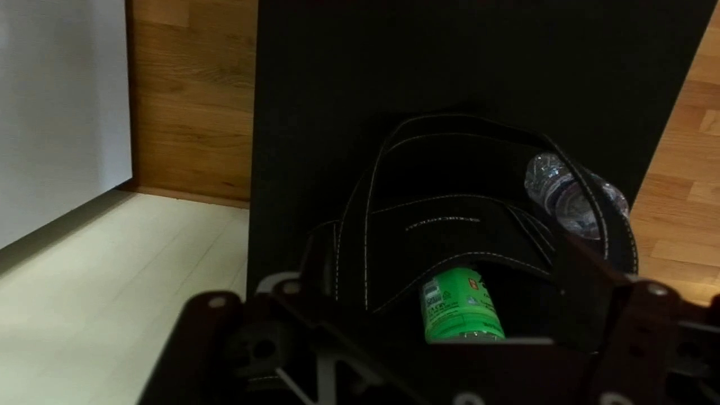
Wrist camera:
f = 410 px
Estimate the true distance between the green container near (458,304) and the carrying handle near (467,124). Use metres. Leave out the unit.
0.256

In terms of depth, which comes first from the camera: the green container near (458,304) or the carrying handle near (467,124)?
green container

Who is nearer to the camera, point (300,144) or point (214,170)?
point (300,144)

For this image, is the camera closer to point (154,334) or not, when compared with point (195,148)? Yes or no?
Yes

What distance is point (604,318) from the camera at (metres)? Leave out the unit.
0.127

What's the range from the camera to point (181,370) (metres)? Leave out the unit.
0.084

Guess how far point (490,115) is from the lens. Use metres. Leave out the unit.
0.549

